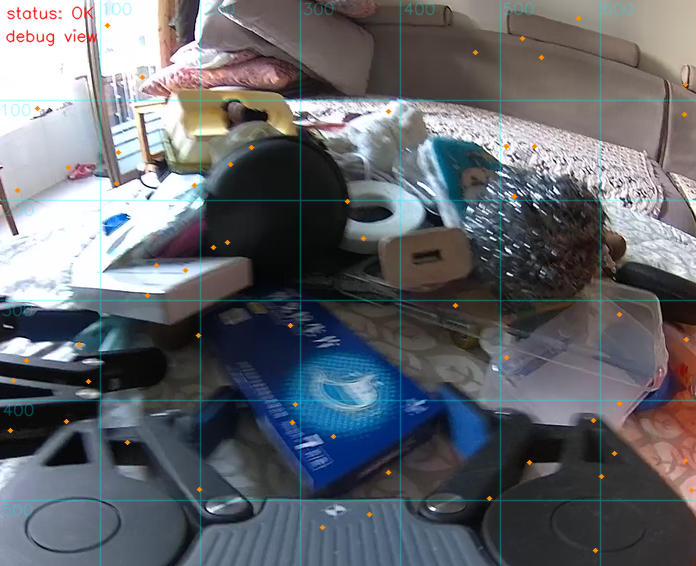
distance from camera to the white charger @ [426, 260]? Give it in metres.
approximately 0.155 m
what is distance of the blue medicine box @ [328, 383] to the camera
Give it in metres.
approximately 0.136 m
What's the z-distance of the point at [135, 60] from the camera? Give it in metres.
approximately 1.621 m
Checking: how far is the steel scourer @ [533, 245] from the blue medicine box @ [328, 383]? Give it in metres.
approximately 0.096 m
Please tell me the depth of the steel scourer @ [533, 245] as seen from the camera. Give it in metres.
approximately 0.135 m
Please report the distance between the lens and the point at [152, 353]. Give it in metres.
approximately 0.141 m
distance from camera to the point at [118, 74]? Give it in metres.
approximately 1.574 m
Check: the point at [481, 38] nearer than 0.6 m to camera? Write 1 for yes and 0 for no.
0
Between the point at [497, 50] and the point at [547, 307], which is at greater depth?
the point at [497, 50]
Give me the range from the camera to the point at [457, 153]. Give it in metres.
approximately 0.195 m
